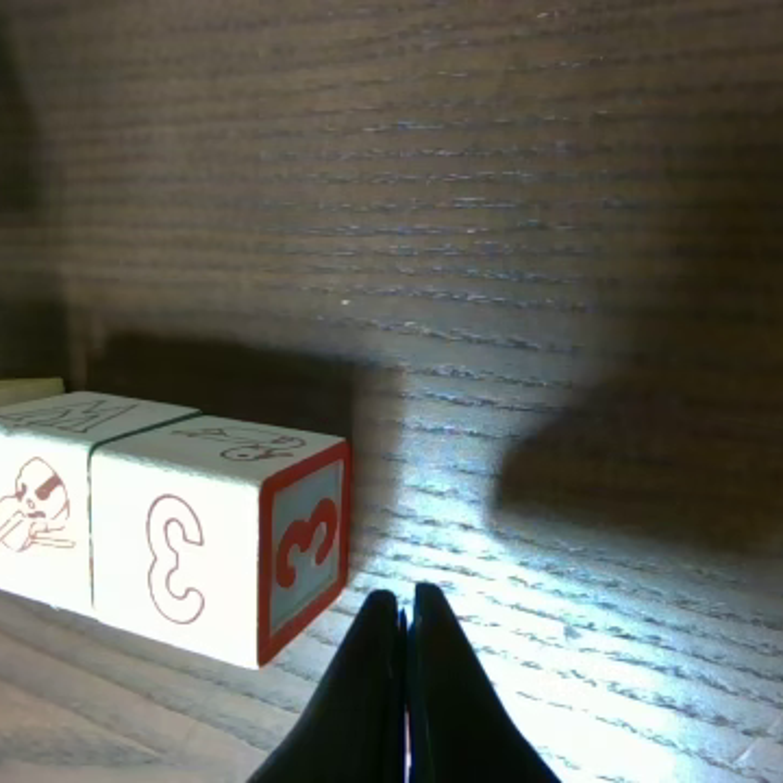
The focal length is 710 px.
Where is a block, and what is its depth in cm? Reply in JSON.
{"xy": [220, 490], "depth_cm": 9.6}
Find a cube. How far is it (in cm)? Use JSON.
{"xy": [22, 444], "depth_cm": 10.7}
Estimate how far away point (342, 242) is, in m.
0.117
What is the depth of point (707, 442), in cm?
10.0
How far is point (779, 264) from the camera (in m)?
0.093
